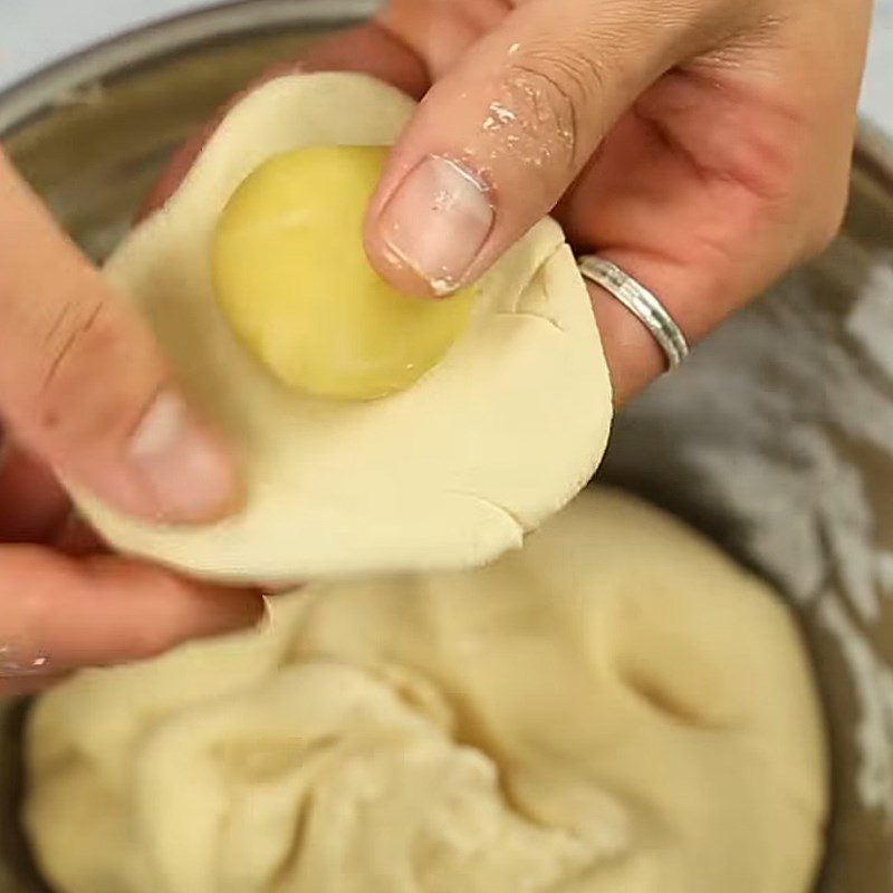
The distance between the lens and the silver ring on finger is 336mm.
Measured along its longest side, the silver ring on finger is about 22mm.
